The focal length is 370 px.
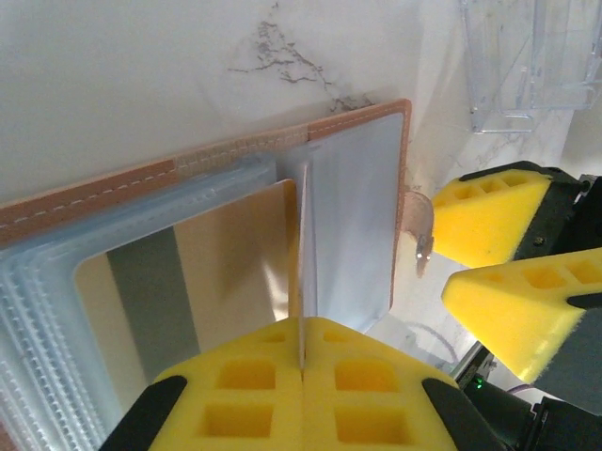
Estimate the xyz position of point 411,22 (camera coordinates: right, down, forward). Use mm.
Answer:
(44, -79, 143)

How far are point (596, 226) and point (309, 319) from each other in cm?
15.1

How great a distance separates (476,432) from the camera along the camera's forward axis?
0.051m

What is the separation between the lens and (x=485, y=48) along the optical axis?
0.205 m

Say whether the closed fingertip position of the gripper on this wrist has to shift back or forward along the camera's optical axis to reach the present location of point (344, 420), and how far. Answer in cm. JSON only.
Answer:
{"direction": "back", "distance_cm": 3.7}

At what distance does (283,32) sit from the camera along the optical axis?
3.89 inches

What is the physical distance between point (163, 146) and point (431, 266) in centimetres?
19.4

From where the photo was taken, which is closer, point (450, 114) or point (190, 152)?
point (190, 152)

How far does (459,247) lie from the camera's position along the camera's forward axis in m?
0.181

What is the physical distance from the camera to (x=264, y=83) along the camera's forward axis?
0.099 m

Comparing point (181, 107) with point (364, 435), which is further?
point (181, 107)

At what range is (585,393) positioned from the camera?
0.122 metres

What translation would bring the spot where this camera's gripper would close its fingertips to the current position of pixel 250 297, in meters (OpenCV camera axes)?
(-0.015, -0.009, 0.010)

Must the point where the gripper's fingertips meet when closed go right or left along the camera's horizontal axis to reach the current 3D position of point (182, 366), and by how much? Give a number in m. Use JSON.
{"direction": "left", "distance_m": 0.023}

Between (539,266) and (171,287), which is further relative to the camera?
(539,266)

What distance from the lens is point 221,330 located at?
9.9 centimetres

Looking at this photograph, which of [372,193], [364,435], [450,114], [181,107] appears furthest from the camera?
[450,114]

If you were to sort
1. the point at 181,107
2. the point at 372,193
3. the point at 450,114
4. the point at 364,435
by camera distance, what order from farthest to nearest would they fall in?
the point at 450,114 → the point at 372,193 → the point at 181,107 → the point at 364,435

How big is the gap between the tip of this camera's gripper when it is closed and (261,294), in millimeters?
20

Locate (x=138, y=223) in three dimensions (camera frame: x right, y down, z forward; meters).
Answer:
(-0.034, 0.000, 0.076)

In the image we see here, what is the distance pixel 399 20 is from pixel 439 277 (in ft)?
0.565

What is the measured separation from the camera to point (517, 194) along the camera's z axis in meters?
0.167

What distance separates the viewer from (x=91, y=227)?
7.1 cm

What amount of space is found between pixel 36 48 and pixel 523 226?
19.2 centimetres

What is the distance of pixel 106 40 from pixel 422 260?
0.166 metres

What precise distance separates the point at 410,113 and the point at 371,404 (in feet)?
0.436

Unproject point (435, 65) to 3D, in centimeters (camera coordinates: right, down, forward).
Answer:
(6.1, -7.2, 16.6)
